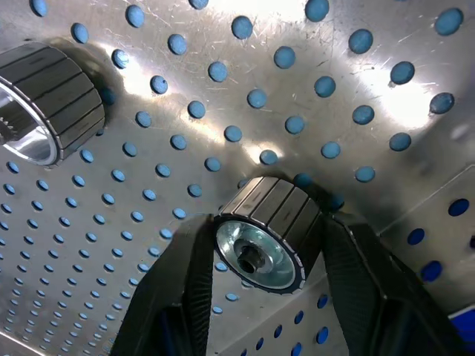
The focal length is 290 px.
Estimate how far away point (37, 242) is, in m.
0.166
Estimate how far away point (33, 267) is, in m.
0.181
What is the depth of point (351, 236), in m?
0.087
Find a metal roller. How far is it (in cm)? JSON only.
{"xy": [52, 110], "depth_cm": 8.5}
